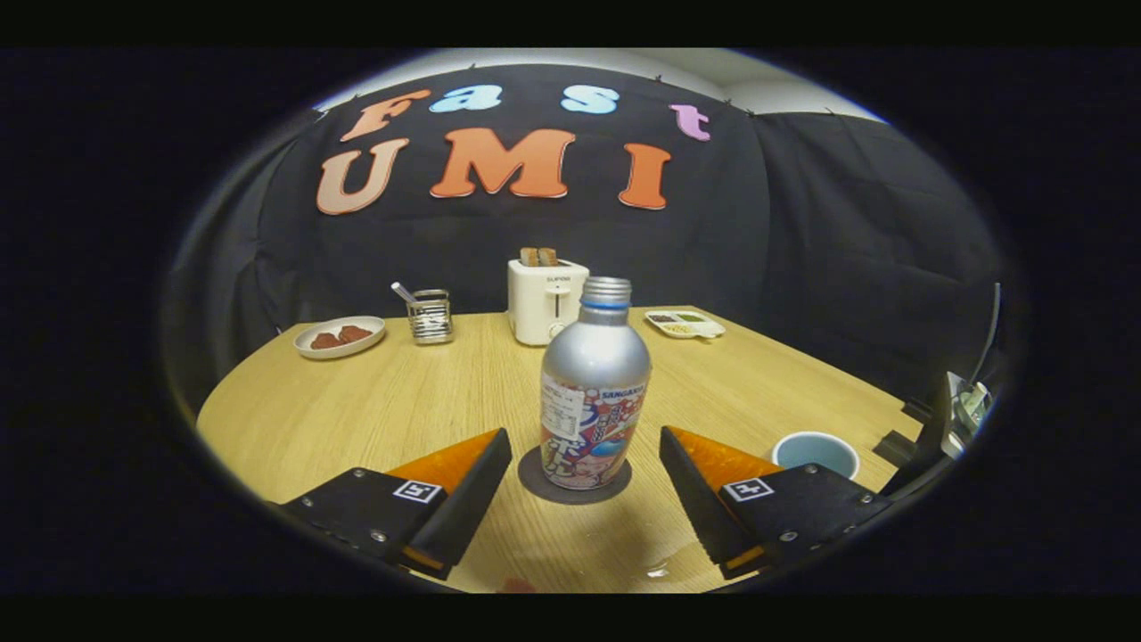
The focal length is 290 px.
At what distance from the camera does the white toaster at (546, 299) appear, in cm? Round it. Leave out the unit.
46
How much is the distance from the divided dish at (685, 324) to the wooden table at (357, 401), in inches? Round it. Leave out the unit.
24
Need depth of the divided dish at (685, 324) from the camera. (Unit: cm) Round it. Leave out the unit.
60
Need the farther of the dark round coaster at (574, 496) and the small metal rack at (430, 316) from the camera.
small metal rack
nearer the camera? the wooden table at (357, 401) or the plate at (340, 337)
wooden table
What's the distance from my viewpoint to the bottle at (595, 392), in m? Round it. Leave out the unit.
0.15
